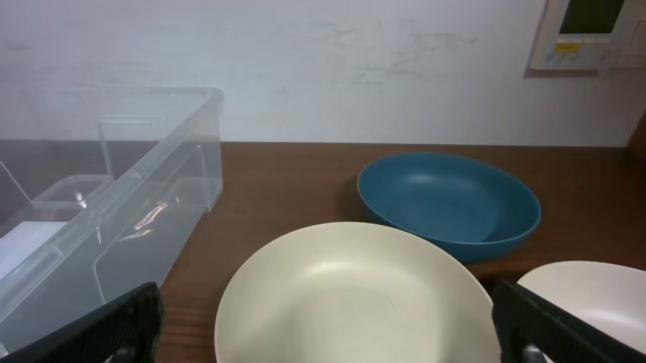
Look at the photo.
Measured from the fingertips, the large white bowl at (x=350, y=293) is 0.221m away.
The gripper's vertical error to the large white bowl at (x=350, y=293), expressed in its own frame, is 0.150m down.
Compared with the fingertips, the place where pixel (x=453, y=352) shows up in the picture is lower.
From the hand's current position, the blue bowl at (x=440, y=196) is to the right.
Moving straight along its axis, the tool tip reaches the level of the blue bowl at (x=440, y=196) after 0.334m.
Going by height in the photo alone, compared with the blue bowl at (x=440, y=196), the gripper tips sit lower.
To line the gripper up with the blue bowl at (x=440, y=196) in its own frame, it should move 0.165m right and 0.137m down.
